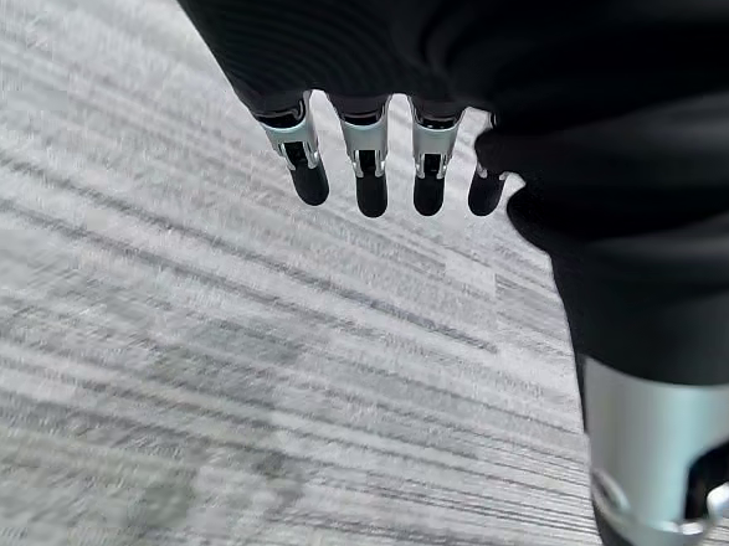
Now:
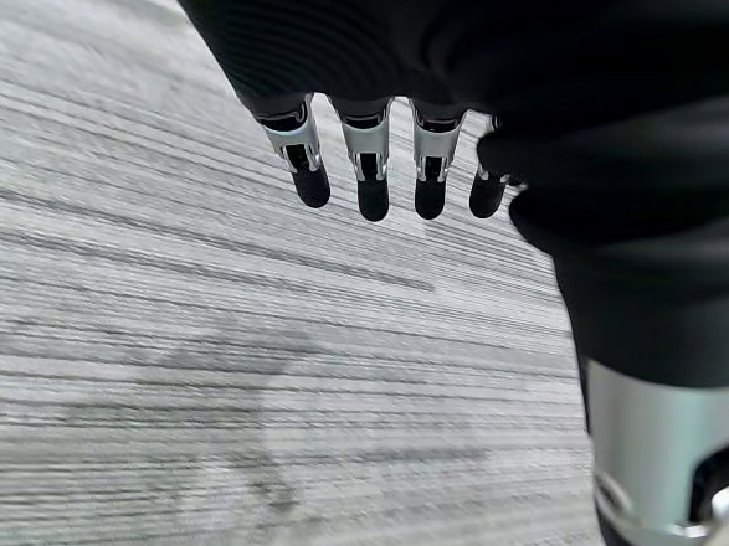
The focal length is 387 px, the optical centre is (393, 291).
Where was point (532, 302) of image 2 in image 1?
hidden
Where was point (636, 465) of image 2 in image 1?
on the gripper
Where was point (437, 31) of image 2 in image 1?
on the gripper
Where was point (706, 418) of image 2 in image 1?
on the gripper
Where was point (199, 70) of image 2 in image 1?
hidden
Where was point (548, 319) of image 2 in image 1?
hidden
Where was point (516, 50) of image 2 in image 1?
on the gripper
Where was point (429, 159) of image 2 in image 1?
on the gripper
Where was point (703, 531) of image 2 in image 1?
on the gripper
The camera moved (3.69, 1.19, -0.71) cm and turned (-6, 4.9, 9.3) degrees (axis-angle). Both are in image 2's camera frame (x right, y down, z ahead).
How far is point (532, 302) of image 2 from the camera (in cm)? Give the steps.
Same point in image 1: hidden, so can't triangulate
Estimated depth ~ 59.1 cm
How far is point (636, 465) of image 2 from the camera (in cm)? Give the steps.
Same point in image 1: it moves with the camera, so can't triangulate
Estimated depth ~ 7.1 cm
